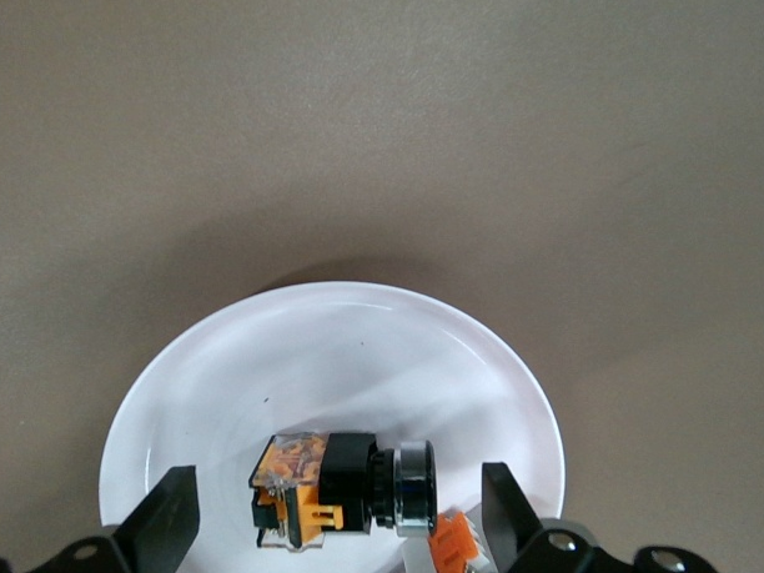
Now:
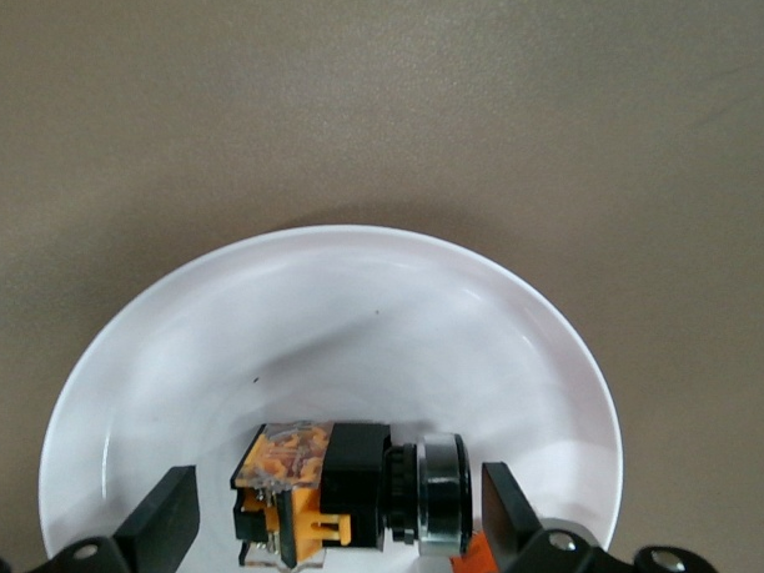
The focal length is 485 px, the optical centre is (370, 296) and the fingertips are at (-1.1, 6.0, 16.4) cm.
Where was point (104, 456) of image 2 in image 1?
[146, 463]
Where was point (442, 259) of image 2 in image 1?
[413, 303]
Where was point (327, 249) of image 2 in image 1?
[321, 297]
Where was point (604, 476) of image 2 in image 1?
[551, 470]
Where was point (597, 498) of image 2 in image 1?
[546, 488]
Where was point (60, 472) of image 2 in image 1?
[114, 478]
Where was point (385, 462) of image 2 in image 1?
[369, 464]
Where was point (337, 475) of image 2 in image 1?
[331, 475]
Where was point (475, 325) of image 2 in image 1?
[442, 352]
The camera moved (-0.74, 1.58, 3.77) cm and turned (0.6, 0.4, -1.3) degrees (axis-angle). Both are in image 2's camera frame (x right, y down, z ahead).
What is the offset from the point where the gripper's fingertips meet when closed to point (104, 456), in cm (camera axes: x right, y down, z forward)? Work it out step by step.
Match in image 1: (146, 463)
Lens distortion: small
With the camera's turn undone = (146, 463) rotated by (-0.6, -0.4, 1.3) degrees = (137, 464)
Shift in x = 137 - 104 = 33 px
Pixels from centre = 137 - 370 = -233 px
Depth = (focal length * move right - pixels from centre * move ahead) / shift = (485 * (-0.74) - (-233) * 3.77) / 33 = (-358.9 - (-878.41)) / 33 = 519.51 / 33 = 15.7 cm
Right of the camera = (x - centre x) * depth / focal length = (104 - 370) * 15.7 / 485 = -8.6 cm
Down from the camera = (y - centre y) * depth / focal length = (456 - 296) * 15.7 / 485 = 5.2 cm
From the fingertips = (right, down, depth) - fingertips = (-8.6, 5.2, 15.7) - (-1.1, 6.0, 16.4) = (-7.5, -0.8, -0.7) cm
If I closed now, would that point be between the fingertips? no
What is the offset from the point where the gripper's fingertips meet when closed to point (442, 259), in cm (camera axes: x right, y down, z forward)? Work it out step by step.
Match in image 1: (413, 303)
Lens distortion: small
With the camera's turn undone = (413, 303) rotated by (-0.6, -0.4, 1.3) degrees = (409, 309)
Shift in y = 309 - 259 = 50 px
Pixels from centre = 309 - 296 = 13 px
Depth = (focal length * move down - pixels from centre * move ahead) / shift = (485 * 1.58 - 13 * 3.77) / 50 = (766.3 - 49.01) / 50 = 717.29 / 50 = 14.3 cm
Right of the camera = (x - centre x) * depth / focal length = (442 - 370) * 14.3 / 485 = 2.1 cm
Down from the camera = (y - centre y) * depth / focal length = (259 - 296) * 14.3 / 485 = -1.1 cm
From the fingertips = (right, down, depth) - fingertips = (2.1, -1.1, 14.3) - (-1.1, 6.0, 16.4) = (3.2, -7.1, -2.1) cm
If I closed now, would that point be between the fingertips? no
